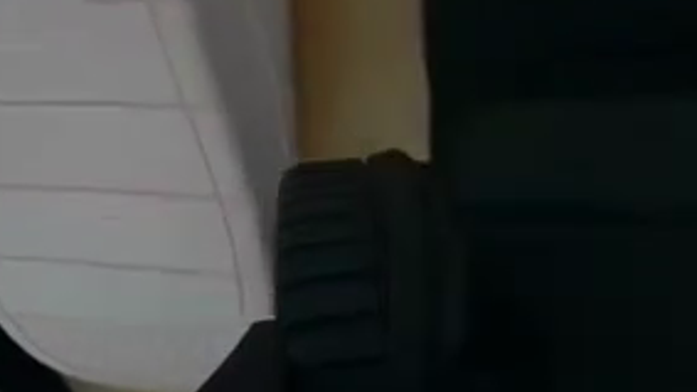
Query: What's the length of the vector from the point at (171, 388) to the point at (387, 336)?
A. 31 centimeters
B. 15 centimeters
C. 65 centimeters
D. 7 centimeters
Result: B. 15 centimeters
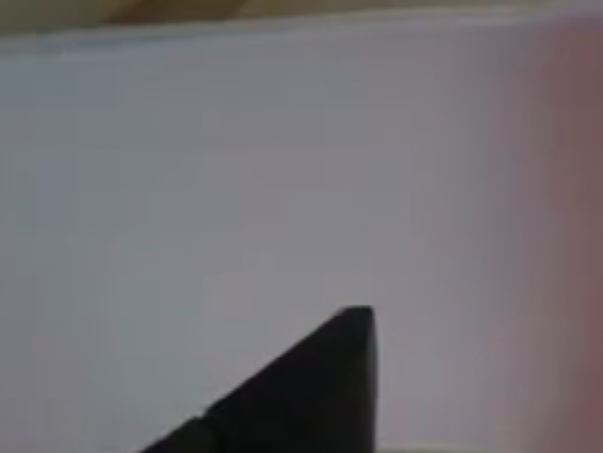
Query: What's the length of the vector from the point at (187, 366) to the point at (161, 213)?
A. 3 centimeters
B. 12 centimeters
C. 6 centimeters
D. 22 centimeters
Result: A. 3 centimeters
